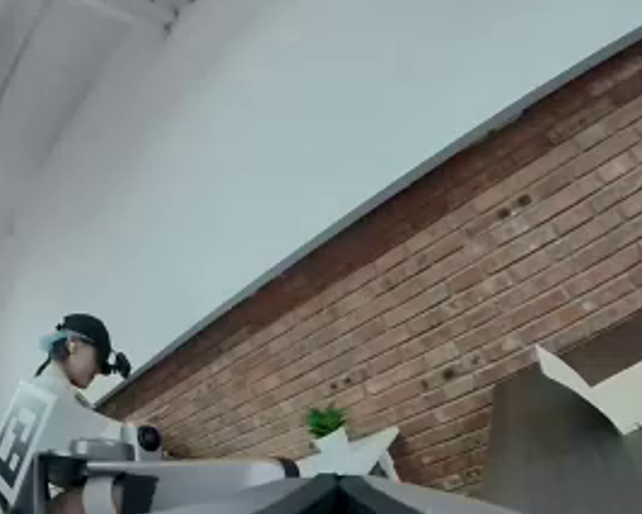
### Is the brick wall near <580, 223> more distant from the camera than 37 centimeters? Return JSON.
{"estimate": true}

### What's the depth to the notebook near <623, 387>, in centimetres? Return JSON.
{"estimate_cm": 48.7}

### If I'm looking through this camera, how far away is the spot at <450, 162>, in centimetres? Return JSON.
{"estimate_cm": 108.4}

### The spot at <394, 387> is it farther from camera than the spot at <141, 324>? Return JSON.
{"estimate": false}

